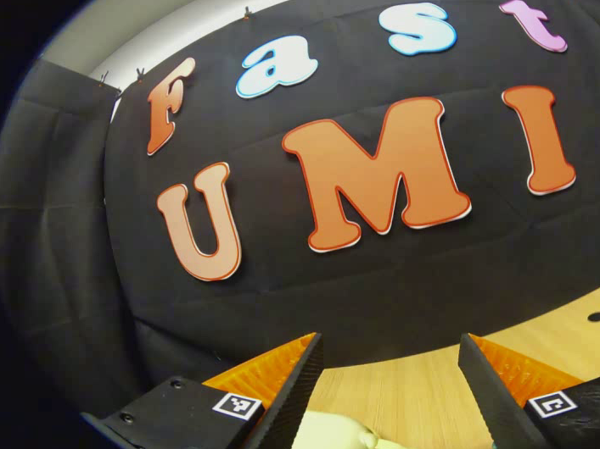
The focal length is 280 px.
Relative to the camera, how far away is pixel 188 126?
0.754 metres

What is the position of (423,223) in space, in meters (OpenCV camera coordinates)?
(0.274, -0.003, 0.564)

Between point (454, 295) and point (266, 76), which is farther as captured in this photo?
point (266, 76)

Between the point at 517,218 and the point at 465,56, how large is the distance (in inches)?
20.11

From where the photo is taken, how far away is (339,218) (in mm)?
621

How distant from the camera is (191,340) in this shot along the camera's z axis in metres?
0.838

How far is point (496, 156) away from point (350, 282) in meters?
0.499

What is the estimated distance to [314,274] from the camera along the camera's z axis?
2.180ft

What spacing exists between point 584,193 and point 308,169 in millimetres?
736

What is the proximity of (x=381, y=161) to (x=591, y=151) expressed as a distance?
1.998ft

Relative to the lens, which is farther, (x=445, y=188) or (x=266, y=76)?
(x=266, y=76)

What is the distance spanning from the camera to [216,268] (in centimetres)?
75.2

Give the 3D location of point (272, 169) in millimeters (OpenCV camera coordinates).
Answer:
(-73, -153, 665)

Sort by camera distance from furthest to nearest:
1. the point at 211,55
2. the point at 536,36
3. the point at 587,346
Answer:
the point at 211,55 → the point at 536,36 → the point at 587,346

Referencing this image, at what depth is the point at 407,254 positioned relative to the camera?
58.8cm

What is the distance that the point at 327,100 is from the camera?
612 mm

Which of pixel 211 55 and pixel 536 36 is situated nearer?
pixel 536 36

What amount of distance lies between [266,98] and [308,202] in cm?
34.7

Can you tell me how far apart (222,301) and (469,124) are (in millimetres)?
859

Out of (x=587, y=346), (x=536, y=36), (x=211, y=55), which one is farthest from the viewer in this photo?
(x=211, y=55)

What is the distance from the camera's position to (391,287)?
61.3cm

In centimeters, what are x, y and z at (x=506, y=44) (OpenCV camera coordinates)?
(50.1, -58.7, 42.4)

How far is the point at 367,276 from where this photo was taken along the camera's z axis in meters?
0.626
